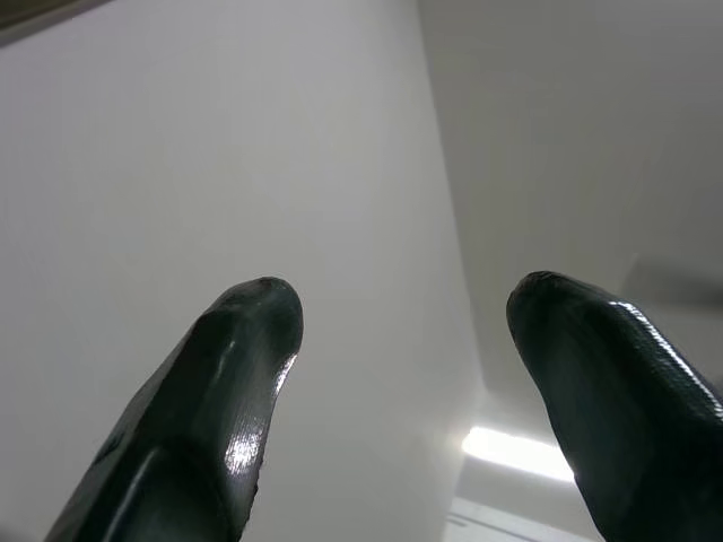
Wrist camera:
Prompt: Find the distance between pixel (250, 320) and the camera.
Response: Depth: 7.7 centimetres.

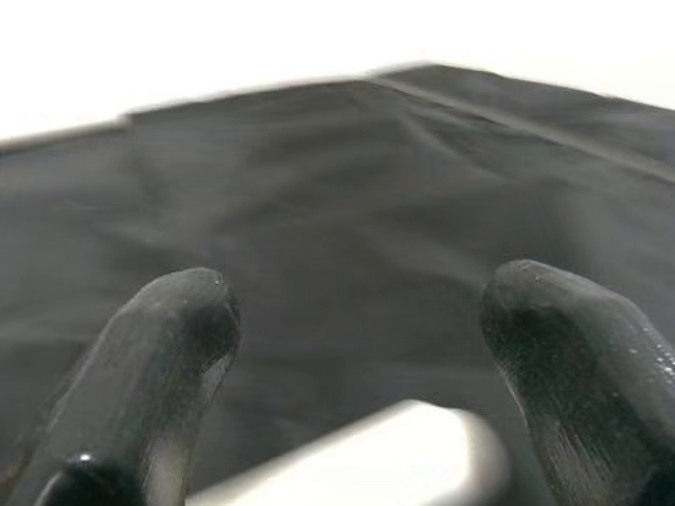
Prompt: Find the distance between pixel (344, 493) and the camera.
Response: Depth: 15.4 centimetres.

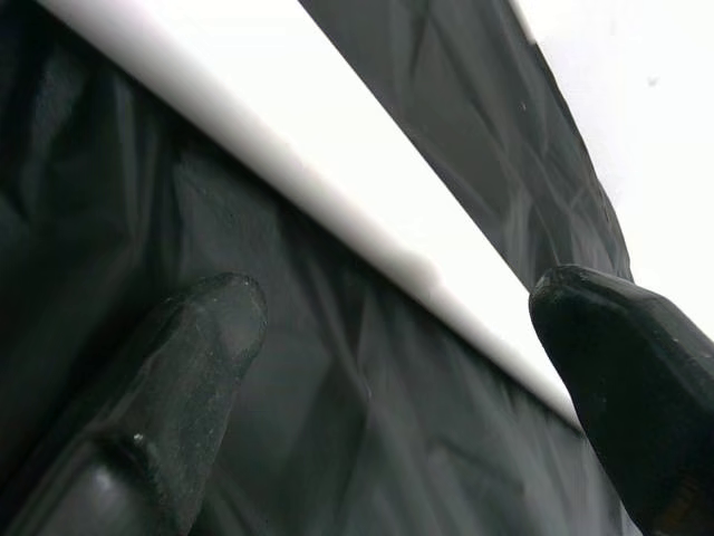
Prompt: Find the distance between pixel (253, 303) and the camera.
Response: Depth: 9.2 centimetres.

